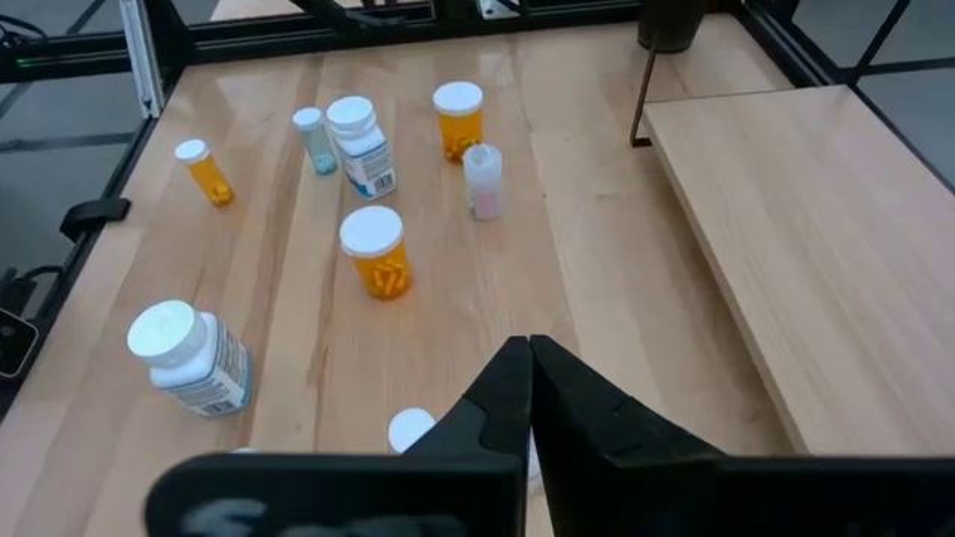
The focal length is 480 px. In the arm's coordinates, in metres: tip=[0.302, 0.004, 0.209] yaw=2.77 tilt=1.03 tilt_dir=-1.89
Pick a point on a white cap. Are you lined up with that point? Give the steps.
White cap: at (373, 228)
Spot straight below the gripper: (526, 532)
Offset right in the picture ≈ -0.100 m
Offset up in the picture ≈ 0.184 m
Picture right, in the arm's axes = (cos(yaw), sin(yaw)) = (cos(2.77), sin(2.77)) = (-0.932, 0.363)
Picture up, in the arm's axes = (-sin(yaw), cos(yaw)) = (-0.363, -0.932)
Move = offset right · picture right + offset up · picture up = -0.100 · (-0.932, 0.363) + 0.184 · (-0.363, -0.932) = (0.026, -0.208) m
Target = tip + move = (0.302, 0.004) + (0.026, -0.208) = (0.328, -0.204) m
Distance to move = √(0.026² + (-0.208)²) = 0.210 m
Lined up (within 0.02 m)? 0.210 ≥ 0.02, so no
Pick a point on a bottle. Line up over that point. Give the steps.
Bottle: at (197, 358)
Spot straight below the gripper: (526, 532)
Offset right in the picture ≈ -0.197 m
Offset up in the picture ≈ 0.085 m
Picture right, in the arm's axes = (cos(yaw), sin(yaw)) = (cos(2.77), sin(2.77)) = (-0.932, 0.363)
Picture up, in the arm's axes = (-sin(yaw), cos(yaw)) = (-0.363, -0.932)
Move = offset right · picture right + offset up · picture up = -0.197 · (-0.932, 0.363) + 0.085 · (-0.363, -0.932) = (0.153, -0.151) m
Target = tip + move = (0.302, 0.004) + (0.153, -0.151) = (0.455, -0.147) m
Distance to move = √(0.153² + (-0.151)²) = 0.215 m
Lined up before moving (within 0.02 m)? 0.215 ≥ 0.02, so no
